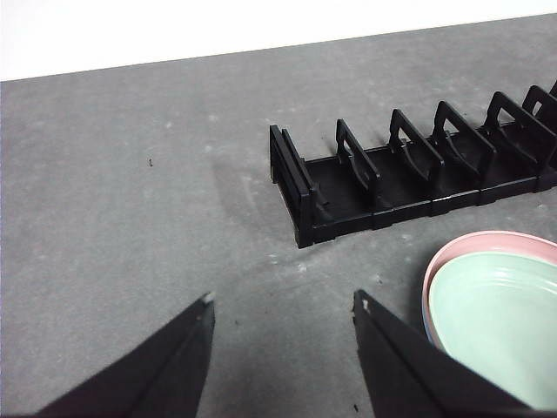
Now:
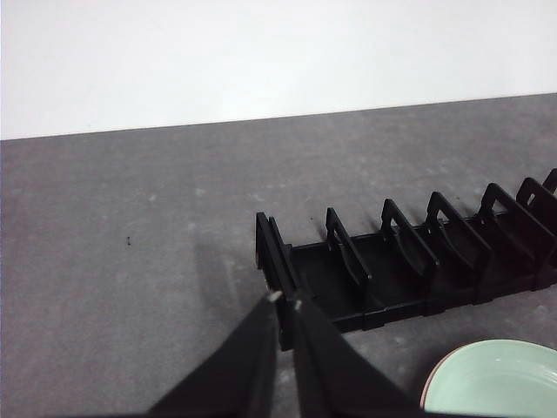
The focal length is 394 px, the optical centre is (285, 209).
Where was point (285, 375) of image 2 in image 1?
[302, 267]
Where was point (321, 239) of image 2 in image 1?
[332, 154]
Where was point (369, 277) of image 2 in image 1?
[378, 176]
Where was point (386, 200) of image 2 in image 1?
[394, 110]
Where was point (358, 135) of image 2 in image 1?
[366, 60]
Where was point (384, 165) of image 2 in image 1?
[392, 86]
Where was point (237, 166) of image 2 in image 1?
[247, 94]
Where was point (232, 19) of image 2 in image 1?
out of view
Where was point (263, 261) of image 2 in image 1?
[278, 174]
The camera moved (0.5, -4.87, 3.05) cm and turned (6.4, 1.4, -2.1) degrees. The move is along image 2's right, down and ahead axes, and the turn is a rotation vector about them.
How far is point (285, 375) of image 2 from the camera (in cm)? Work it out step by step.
In image 1: (302, 267)
Lens distortion: small
Without the rotation = (302, 267) rotated by (-6.4, -1.4, 2.1) degrees = (290, 313)
Shift in y = 313 − 375 = -62 px
Pixels from centre = 313 − 209 = 104 px
Depth = (focal length × move down − pixels from centre × move ahead) ÷ shift = (394 × (-4.87) − 104 × 3.05) ÷ (-62) = (-1918.78 − 317.2) ÷ (-62) = -2235.98 ÷ (-62) = 36.1 cm
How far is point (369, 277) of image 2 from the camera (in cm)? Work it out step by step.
In image 1: (378, 176)
Lens distortion: small
Without the rotation = (378, 176) rotated by (-6.4, -1.4, 2.1) degrees = (368, 223)
Shift in y = 223 − 277 = -54 px
Pixels from centre = 223 − 209 = 14 px
Depth = (focal length × move down − pixels from centre × move ahead) ÷ shift = (394 × (-4.87) − 14 × 3.05) ÷ (-54) = (-1918.78 − 42.7) ÷ (-54) = -1961.48 ÷ (-54) = 36.3 cm
